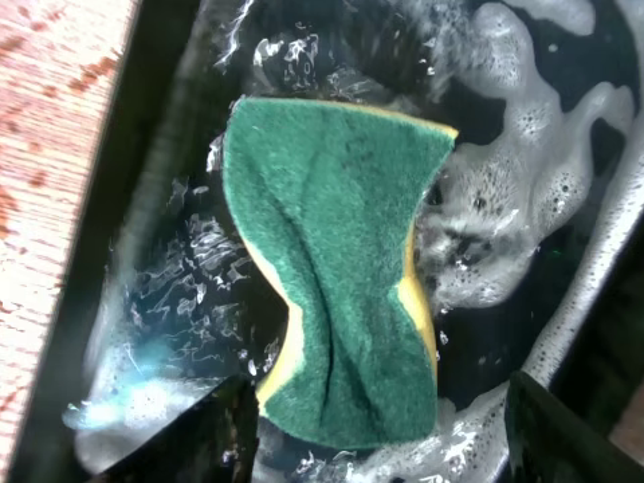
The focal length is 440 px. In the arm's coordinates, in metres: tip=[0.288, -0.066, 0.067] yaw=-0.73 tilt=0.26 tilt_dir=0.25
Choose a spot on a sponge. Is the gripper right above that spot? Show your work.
Sponge: pixel (334, 269)
Spot straight below the gripper: (358, 315)
Offset right in the picture: about -0.007 m
Offset up in the picture: about 0.015 m
Picture right, in the arm's axes = (cos(yaw), sin(yaw)) = (cos(-0.73), sin(-0.73)) = (0.745, -0.667)
Picture up, in the arm's axes = (-sin(yaw), cos(yaw)) = (0.667, 0.745)
Move = offset right * picture right + offset up * picture up = -0.007 * (0.745, -0.667) + 0.015 * (0.667, 0.745) = (0.005, 0.016) m
Goal = tip + move = (0.288, -0.066) + (0.005, 0.016) = (0.293, -0.050) m
Length of the move = sqrt(0.005^2 + 0.016^2) = 0.017 m
Lined up (within 0.02 m)? 0.017 < 0.02, so yes
